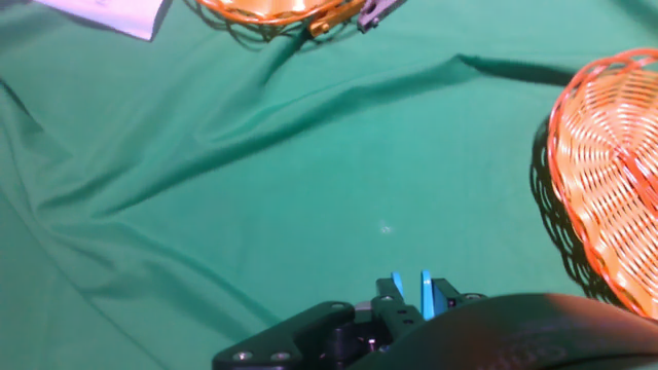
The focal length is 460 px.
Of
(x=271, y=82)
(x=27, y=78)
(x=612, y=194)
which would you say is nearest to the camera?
(x=612, y=194)

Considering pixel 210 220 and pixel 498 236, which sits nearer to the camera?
pixel 498 236

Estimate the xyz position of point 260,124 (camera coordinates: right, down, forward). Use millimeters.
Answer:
(-59, -49, 365)

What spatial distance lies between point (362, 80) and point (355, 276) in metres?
0.15

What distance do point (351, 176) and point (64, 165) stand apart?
0.23 m

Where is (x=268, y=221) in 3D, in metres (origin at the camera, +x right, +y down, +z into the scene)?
(-0.052, 0.027, 0.364)

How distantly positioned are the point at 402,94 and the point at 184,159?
0.592ft

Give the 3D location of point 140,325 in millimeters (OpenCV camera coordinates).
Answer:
(-147, 104, 352)

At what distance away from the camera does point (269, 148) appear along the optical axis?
1.231 ft

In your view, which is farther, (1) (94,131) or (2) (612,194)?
(1) (94,131)

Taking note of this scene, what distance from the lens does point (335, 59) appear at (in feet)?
1.27

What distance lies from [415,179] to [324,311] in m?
0.23

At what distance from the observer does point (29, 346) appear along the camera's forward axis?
36.0cm

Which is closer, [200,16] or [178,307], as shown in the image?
[178,307]

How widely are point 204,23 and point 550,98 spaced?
0.29 meters

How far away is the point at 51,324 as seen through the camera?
36.2cm

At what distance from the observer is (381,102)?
14.61 inches

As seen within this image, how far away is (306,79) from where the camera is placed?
385 millimetres

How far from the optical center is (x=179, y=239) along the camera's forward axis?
36.8 centimetres

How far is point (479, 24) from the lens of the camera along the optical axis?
379 mm

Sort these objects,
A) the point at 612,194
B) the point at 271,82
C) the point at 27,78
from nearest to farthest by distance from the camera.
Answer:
the point at 612,194
the point at 271,82
the point at 27,78

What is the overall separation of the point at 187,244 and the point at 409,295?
0.578 ft

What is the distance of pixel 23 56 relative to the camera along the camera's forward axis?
41.5 cm
